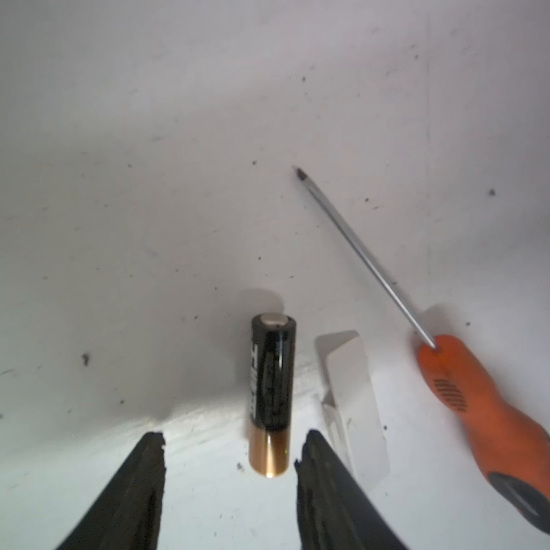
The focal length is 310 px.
Prompt: How far ahead of your fingertips is the battery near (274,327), counting only the way the gripper faces?
Response: 0.6 inches

Prompt: Left or right: where is the orange-handled screwdriver relative to the jaws?
Response: right

Prompt: How far does the battery sit to either side of the jaws?
Response: right 0.5 inches

Prompt: Please estimate how far the orange-handled screwdriver lies ahead of the gripper tips along its pointing axis.
Response: 0.2 inches

Prompt: wrist camera vertical offset from the gripper axis to the orange-handled screwdriver
Response: down 0.7 inches

